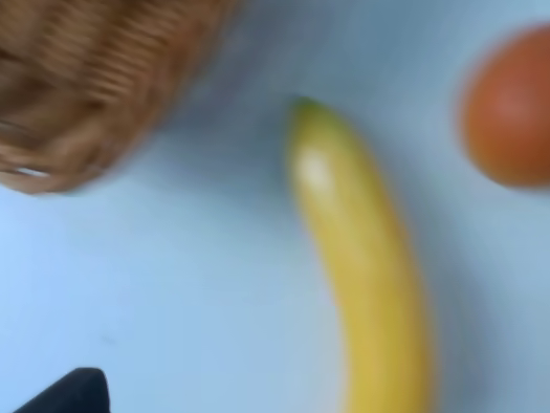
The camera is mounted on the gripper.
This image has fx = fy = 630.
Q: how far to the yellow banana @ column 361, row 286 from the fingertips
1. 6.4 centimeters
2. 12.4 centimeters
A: 2. 12.4 centimeters
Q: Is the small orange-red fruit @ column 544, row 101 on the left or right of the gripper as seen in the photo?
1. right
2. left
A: 1. right
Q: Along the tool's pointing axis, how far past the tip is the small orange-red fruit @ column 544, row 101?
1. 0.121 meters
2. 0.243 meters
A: 1. 0.121 meters
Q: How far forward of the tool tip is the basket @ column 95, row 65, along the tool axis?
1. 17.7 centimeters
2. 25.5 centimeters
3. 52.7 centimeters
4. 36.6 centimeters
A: 1. 17.7 centimeters
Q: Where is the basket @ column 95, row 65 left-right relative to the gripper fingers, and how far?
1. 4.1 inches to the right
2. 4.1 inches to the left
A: 2. 4.1 inches to the left
